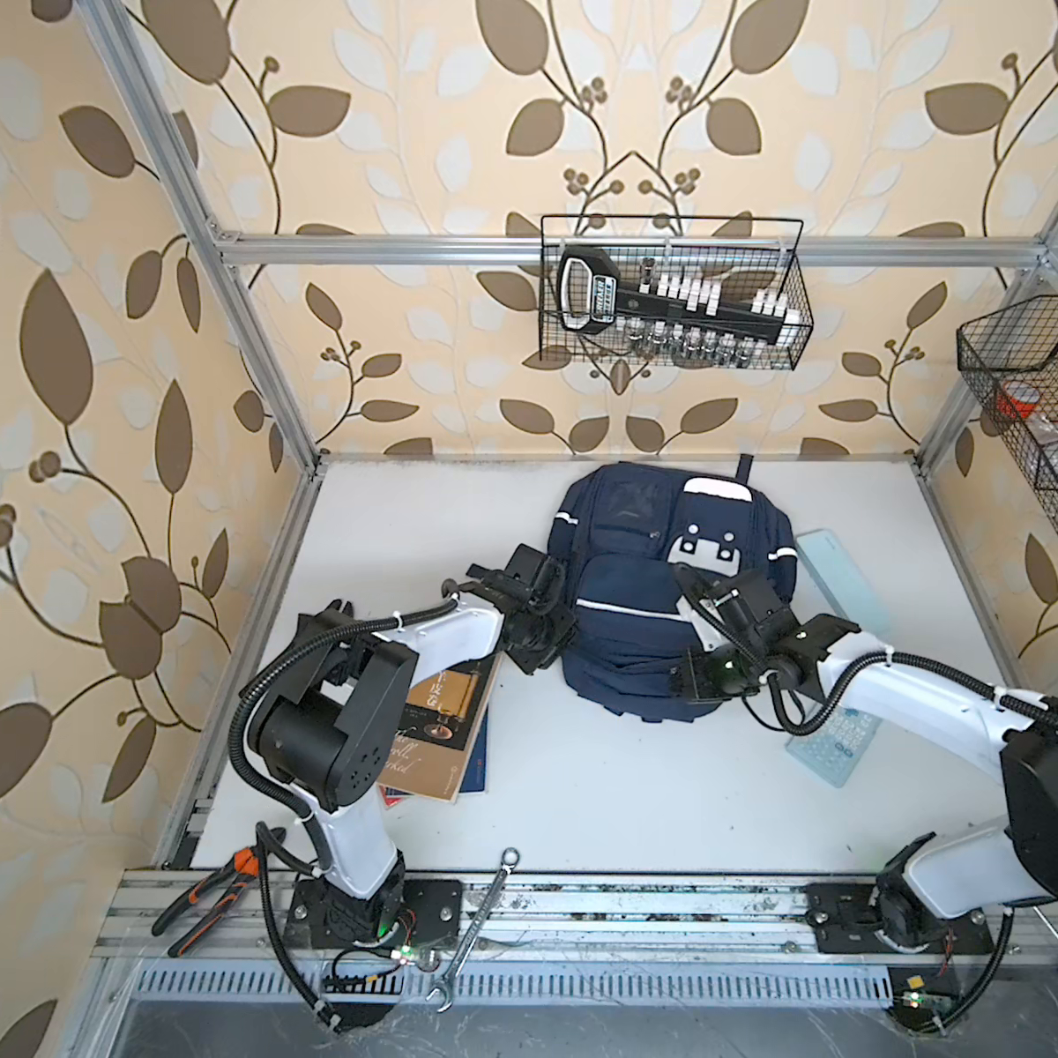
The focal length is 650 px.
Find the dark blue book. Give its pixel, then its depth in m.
(476, 767), 0.851 m
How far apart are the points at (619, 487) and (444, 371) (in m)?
0.361
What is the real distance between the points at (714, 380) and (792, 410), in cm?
16.6
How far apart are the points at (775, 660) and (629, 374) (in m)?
0.628
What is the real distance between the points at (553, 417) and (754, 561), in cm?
44.9
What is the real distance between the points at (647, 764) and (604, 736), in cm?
6.9
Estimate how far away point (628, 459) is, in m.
1.244
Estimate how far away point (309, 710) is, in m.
0.503
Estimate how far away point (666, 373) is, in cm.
112.6
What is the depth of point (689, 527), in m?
1.047
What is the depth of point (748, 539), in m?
1.051
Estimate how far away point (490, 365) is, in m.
1.109
